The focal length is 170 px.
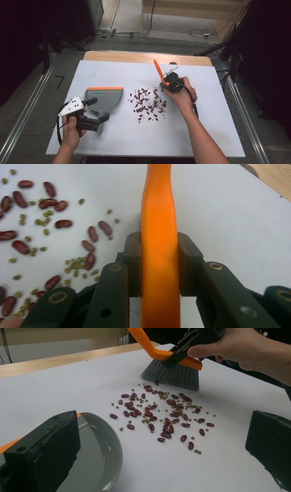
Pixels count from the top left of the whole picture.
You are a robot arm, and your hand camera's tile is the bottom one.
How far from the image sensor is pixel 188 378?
17.65 inches

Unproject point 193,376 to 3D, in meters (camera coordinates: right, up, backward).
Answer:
(0.130, 0.091, -0.462)

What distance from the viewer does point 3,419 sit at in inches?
9.73

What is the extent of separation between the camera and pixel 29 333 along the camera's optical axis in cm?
129.2

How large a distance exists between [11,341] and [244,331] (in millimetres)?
1527

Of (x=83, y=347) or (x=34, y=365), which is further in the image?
(x=83, y=347)

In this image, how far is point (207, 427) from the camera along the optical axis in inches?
12.32

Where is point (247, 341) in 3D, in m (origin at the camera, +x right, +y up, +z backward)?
(0.175, 0.119, -0.294)

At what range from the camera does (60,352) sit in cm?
152.1

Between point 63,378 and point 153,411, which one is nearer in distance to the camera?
point 153,411

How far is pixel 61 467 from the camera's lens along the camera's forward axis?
0.071 m

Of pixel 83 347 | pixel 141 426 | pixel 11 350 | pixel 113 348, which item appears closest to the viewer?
pixel 141 426

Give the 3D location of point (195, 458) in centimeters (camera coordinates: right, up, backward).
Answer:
(7.5, -7.1, -25.1)

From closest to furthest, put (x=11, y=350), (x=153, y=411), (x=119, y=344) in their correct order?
1. (x=153, y=411)
2. (x=11, y=350)
3. (x=119, y=344)

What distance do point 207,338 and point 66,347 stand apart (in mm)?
1553

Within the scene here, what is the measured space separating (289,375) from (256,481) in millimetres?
196

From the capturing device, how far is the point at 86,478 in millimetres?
196

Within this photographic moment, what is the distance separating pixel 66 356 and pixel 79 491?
0.426 metres

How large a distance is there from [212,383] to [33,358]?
4.851 feet

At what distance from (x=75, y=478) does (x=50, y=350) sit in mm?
1573

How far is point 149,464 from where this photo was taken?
22.9cm

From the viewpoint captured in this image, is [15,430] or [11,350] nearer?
[15,430]

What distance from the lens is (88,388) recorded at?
0.349 meters
